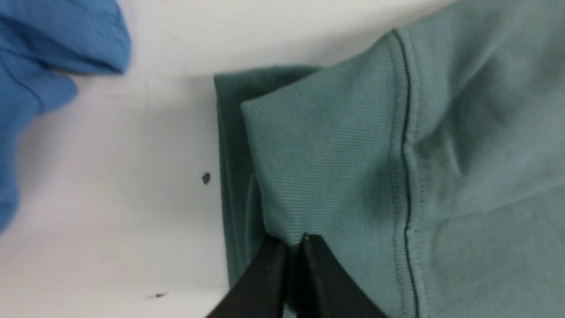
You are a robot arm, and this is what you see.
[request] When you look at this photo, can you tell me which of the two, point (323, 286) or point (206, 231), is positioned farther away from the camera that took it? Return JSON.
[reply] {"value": "point (206, 231)"}
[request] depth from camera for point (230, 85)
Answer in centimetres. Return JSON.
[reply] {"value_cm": 14.1}
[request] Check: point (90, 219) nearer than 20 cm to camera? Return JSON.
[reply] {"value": true}
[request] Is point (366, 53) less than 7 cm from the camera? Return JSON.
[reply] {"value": false}
